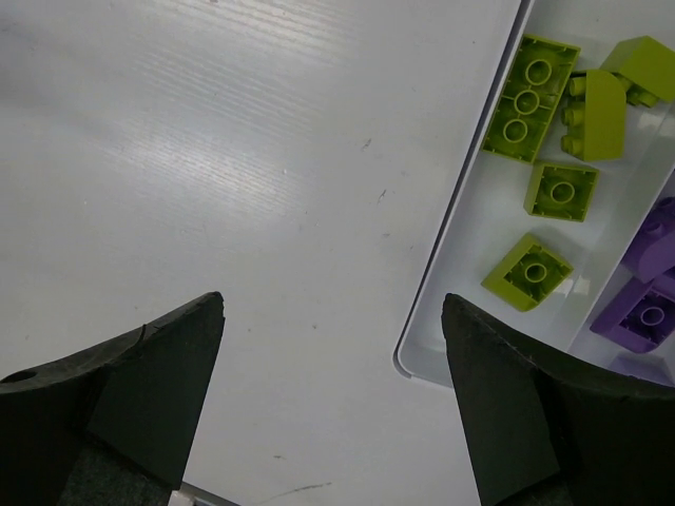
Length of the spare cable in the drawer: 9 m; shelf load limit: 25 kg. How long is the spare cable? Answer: The spare cable is 9 m long.
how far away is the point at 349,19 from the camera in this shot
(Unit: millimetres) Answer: 252
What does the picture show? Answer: The picture shows a dark two-fingered gripper above a pale surface, with green and purple toy bricks in white containers on the right.
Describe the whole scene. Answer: Two dark gripper fingers reach in from the bottom corners over a scuffed, pale surface. On the right, a white container holds several lime green toy bricks. Next to it, at the right edge, are some purple bricks.
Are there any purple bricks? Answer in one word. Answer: Yes
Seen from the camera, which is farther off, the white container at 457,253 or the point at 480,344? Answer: white container at 457,253
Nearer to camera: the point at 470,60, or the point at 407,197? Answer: point at 470,60
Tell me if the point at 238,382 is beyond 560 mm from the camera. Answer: Nope
